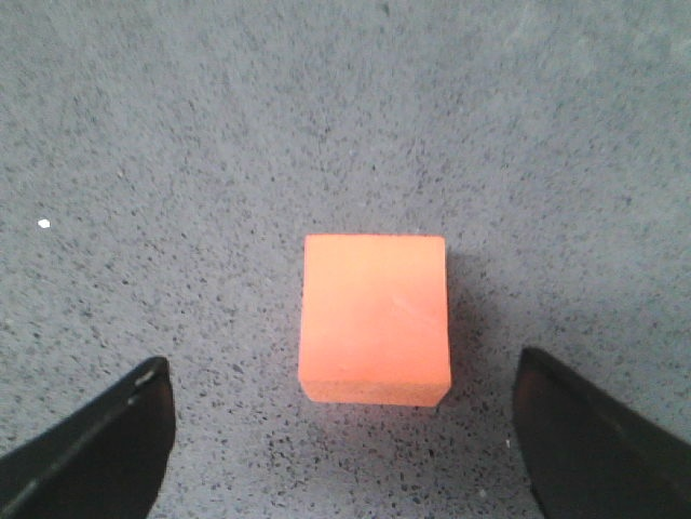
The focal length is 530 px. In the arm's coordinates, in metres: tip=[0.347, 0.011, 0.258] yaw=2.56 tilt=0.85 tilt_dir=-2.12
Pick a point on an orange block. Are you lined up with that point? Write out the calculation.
Orange block: at (375, 314)
Going straight down, the gripper lands at: (368, 465)
Gap right in the image ≈ 0.005 m
Gap up in the image ≈ 0.049 m
Image right, in the arm's axes = (cos(yaw), sin(yaw)) = (cos(2.56), sin(2.56)) = (-0.836, 0.549)
Image up, in the arm's axes = (-sin(yaw), cos(yaw)) = (-0.549, -0.836)
Move = gap right × image right + gap up × image up = 0.005 × (-0.836, 0.549) + 0.049 × (-0.549, -0.836) = (-0.031, -0.038) m
Target = tip + move = (0.347, 0.011) + (-0.031, -0.038) = (0.316, -0.027) m
Length of the move = √((-0.031)² + (-0.038)²) = 0.049 m
Lined up (within 0.02 m)? 0.049 ≥ 0.02, so no
